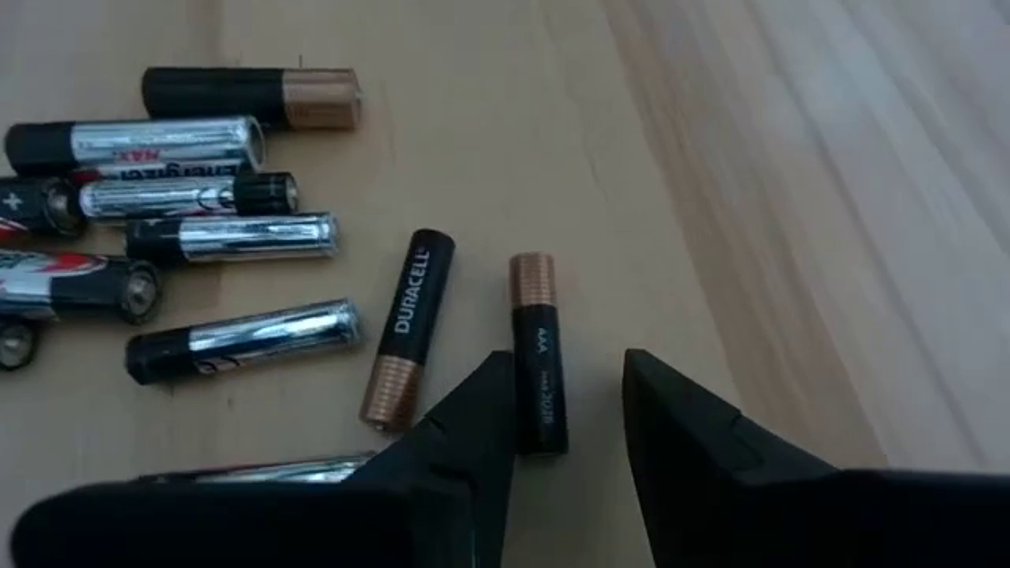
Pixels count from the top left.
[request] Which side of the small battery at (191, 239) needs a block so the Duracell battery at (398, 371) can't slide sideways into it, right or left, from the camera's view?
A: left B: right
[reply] B
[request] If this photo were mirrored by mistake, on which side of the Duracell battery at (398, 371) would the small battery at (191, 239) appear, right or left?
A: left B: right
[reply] B
